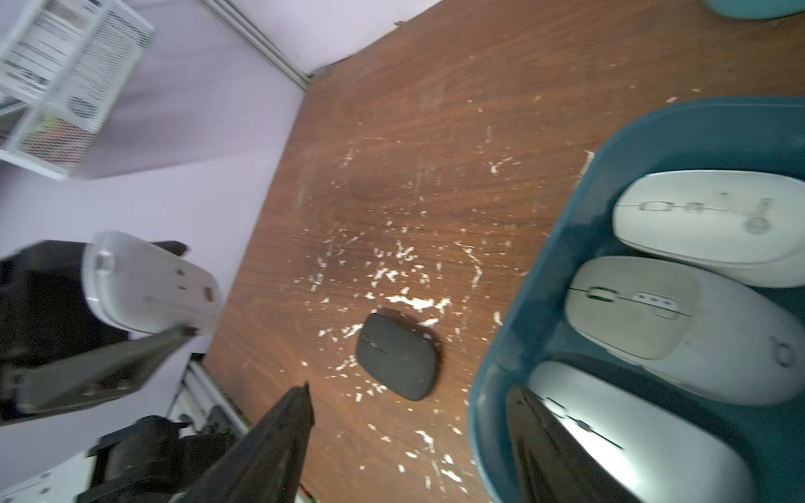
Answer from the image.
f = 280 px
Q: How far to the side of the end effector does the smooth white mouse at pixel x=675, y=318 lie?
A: Right 14.6 centimeters
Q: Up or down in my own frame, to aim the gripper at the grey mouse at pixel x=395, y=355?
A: Down
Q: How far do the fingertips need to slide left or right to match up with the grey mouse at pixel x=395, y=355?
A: Left 1.0 centimeters
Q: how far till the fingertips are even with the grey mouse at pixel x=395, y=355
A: 14.1 centimeters
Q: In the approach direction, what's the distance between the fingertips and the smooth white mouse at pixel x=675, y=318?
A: 5.9 centimeters
